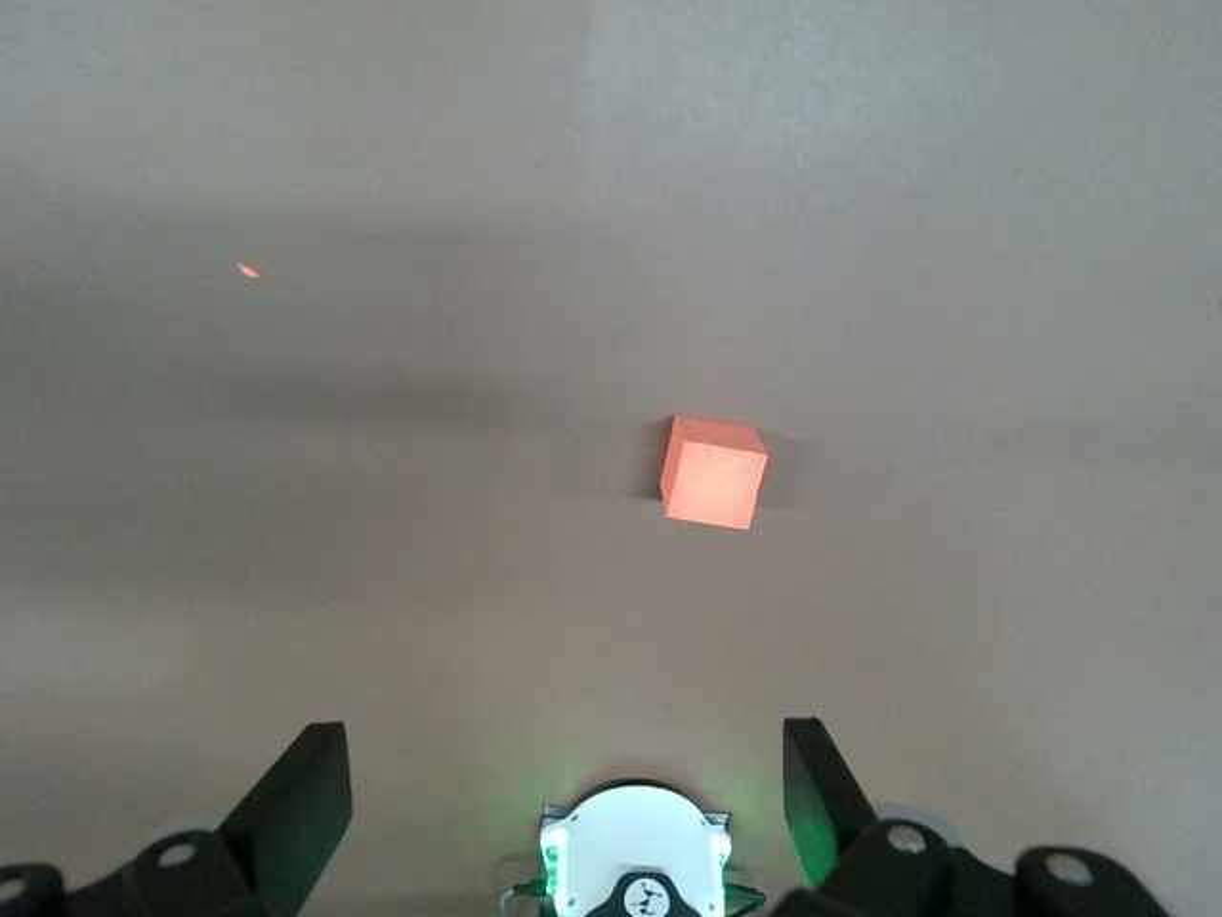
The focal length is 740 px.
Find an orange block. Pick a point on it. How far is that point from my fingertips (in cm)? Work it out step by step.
Where the fingertips would meet: pixel (567, 730), depth ≈ 16.4 cm
Orange block: pixel (715, 459), depth ≈ 52.1 cm
Ahead = object depth − fingertip depth = 52.1 − 16.4 = 35.7 cm
Right of the fingertips ≈ 8.1 cm
Down from the fingertips ≈ -6.1 cm
Total distance = √(ahead² + right² + down²) = √(35.7² + 8.1² + (-6.1)²) = 37.1 cm
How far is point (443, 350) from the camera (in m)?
0.550
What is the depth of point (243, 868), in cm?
11.1
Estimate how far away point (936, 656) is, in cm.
65.9
